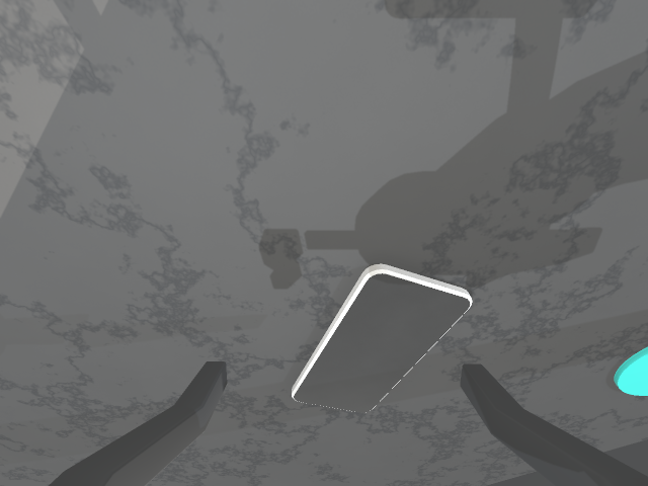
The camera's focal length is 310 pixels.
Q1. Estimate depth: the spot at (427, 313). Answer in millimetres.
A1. The camera is 200 mm from the spot at (427, 313).

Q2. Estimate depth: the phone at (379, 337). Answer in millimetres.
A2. The camera is 214 mm from the phone at (379, 337).

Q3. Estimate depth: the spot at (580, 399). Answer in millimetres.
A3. The camera is 287 mm from the spot at (580, 399).

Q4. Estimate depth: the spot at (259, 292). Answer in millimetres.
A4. The camera is 197 mm from the spot at (259, 292).

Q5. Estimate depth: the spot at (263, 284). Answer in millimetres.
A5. The camera is 193 mm from the spot at (263, 284).

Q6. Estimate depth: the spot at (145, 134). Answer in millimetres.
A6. The camera is 138 mm from the spot at (145, 134).

